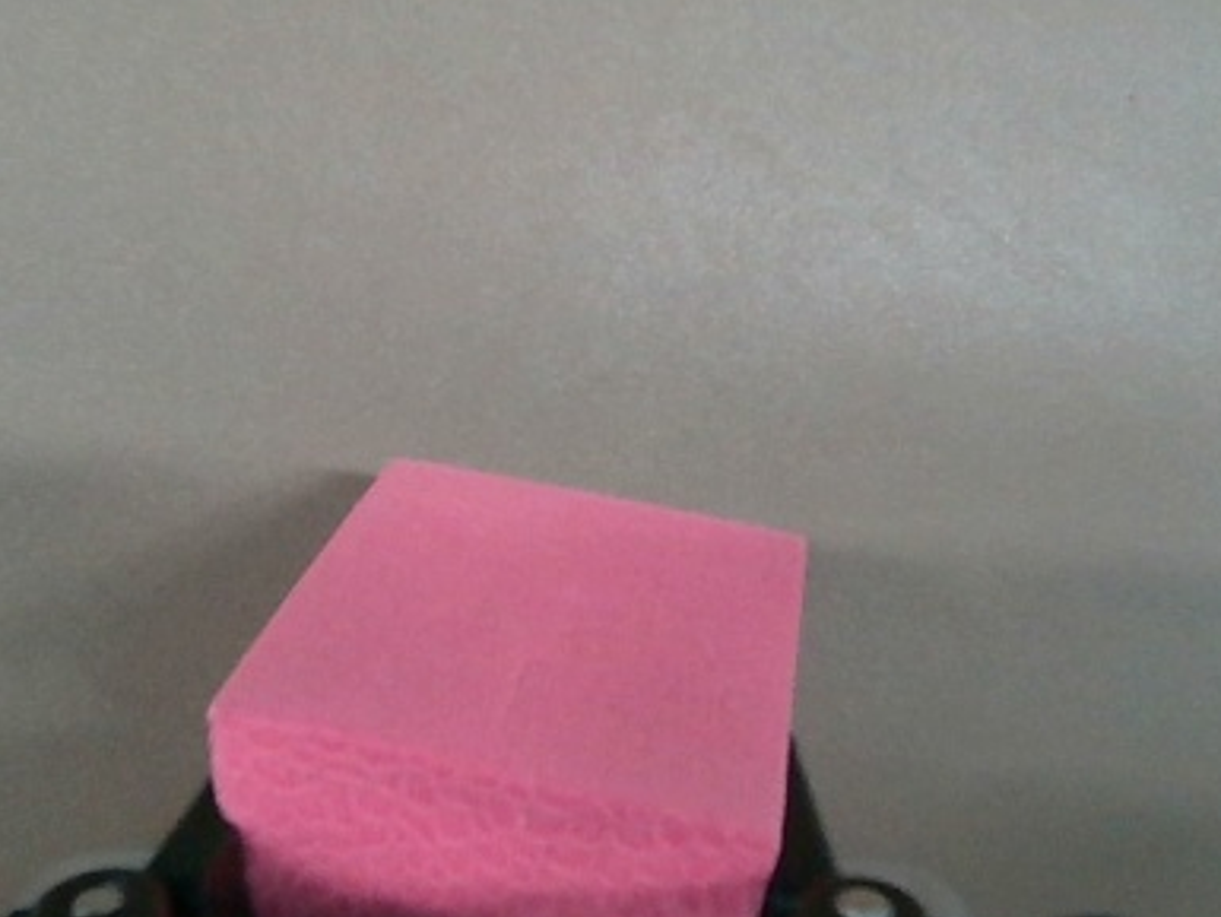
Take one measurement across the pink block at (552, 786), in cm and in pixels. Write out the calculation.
True size ≈ 5.9 cm
Edge pixels: (217, 786), (781, 786)
Size in pixels = 781 − 217 = 564 px
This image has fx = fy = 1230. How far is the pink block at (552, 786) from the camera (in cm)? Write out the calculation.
Distance = focal length × true size ÷ size in pixels = 1230 × 5.9 ÷ 564 = 12.9 cm
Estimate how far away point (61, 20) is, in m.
0.189
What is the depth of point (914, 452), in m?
0.214
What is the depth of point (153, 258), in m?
0.191
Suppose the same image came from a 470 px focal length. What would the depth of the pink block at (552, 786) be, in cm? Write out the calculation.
Distance = focal length × true size ÷ size in pixels = 470 × 5.9 ÷ 564 = 4.9 cm
